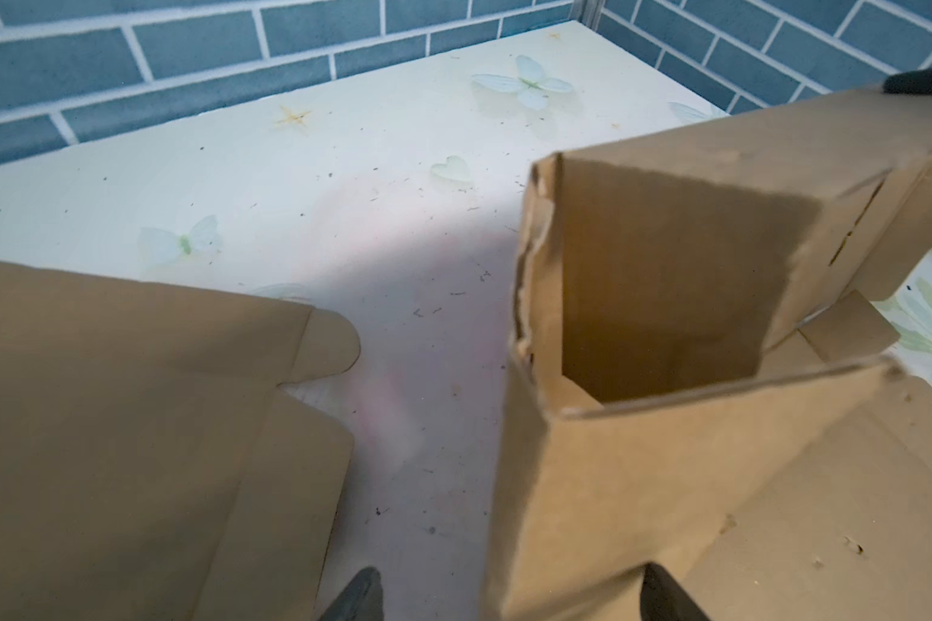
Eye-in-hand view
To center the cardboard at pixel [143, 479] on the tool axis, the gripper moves 15.8 cm left and 4.0 cm down.
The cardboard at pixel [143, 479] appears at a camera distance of 17.8 cm.
